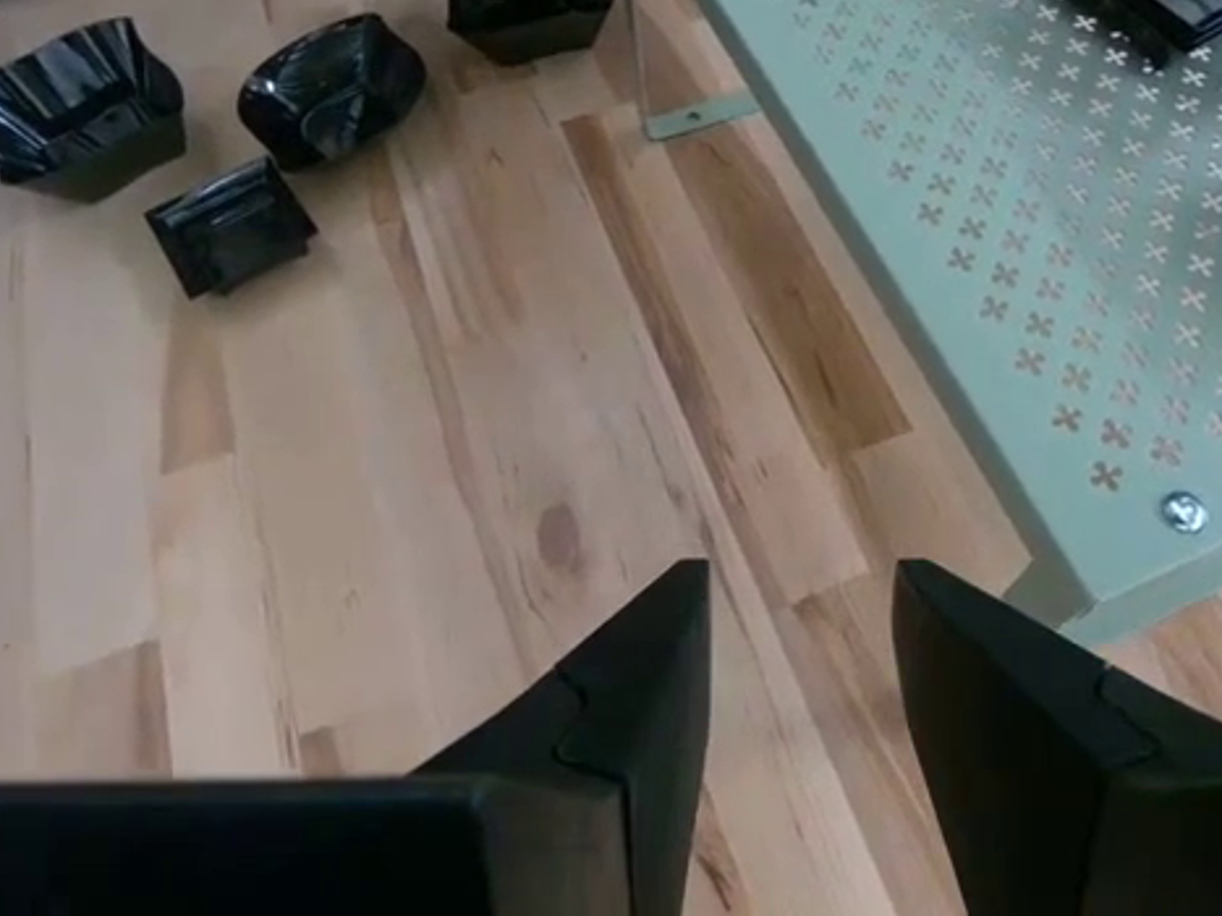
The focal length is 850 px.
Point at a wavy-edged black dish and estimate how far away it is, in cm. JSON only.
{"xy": [74, 108], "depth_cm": 41.8}
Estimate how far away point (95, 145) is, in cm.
40.5
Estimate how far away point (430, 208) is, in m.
0.416
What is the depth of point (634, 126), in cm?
44.0
